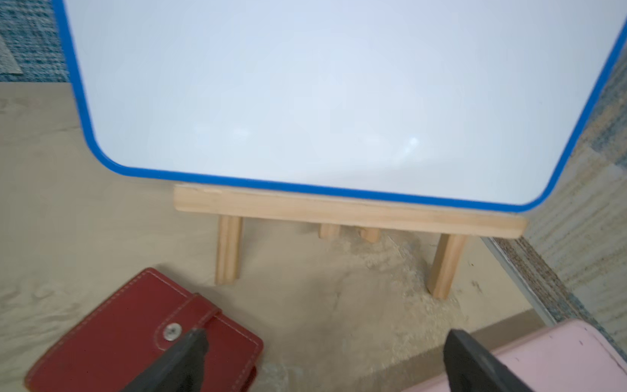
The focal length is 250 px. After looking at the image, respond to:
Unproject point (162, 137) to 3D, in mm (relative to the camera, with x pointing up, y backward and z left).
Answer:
(32, -154, 87)

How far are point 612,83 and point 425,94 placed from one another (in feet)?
0.67

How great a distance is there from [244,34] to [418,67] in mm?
96

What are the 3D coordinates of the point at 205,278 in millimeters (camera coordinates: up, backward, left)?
(-62, -210, 87)

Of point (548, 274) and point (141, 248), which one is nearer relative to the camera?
point (141, 248)

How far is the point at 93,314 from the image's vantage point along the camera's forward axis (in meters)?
0.17

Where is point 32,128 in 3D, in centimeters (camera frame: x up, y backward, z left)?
(6.9, -29.9, 30.9)

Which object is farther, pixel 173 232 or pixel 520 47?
pixel 173 232

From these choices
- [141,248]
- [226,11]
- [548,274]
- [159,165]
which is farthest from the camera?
[548,274]

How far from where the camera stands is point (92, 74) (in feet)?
0.46

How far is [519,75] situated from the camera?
0.476ft

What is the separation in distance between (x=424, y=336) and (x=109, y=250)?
26.4 centimetres

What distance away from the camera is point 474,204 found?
6.80 inches

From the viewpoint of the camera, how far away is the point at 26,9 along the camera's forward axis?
0.34 meters

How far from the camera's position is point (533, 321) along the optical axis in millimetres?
215

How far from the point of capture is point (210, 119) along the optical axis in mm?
150

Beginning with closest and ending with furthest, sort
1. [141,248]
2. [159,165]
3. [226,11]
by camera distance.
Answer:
[226,11], [159,165], [141,248]

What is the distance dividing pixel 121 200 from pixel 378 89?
250 mm

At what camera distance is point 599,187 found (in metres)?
0.22

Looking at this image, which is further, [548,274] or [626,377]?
[548,274]

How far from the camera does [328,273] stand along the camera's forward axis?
0.740 feet

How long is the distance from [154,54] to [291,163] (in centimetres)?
8.8

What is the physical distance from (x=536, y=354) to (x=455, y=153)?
0.473 ft
